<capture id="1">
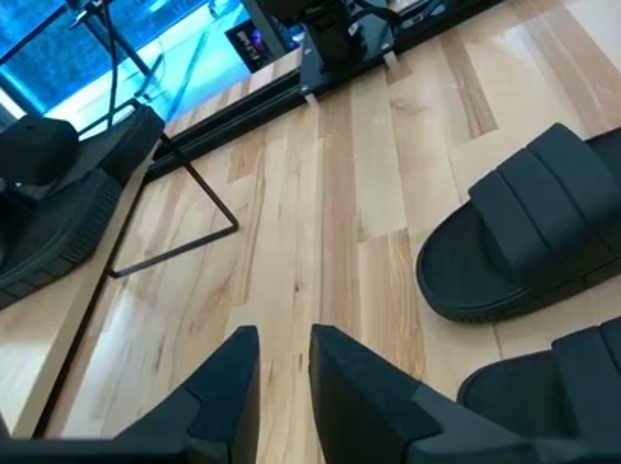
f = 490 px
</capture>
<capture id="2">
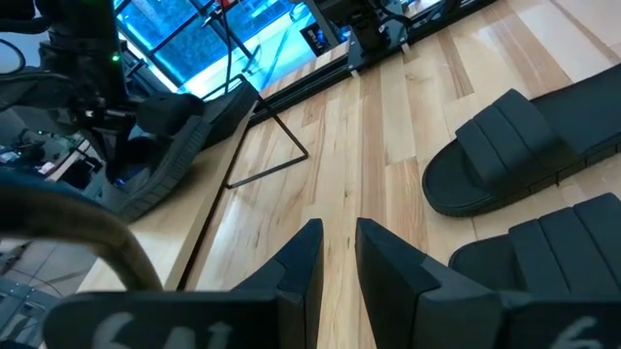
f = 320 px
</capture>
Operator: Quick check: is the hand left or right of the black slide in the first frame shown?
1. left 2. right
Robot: 1.
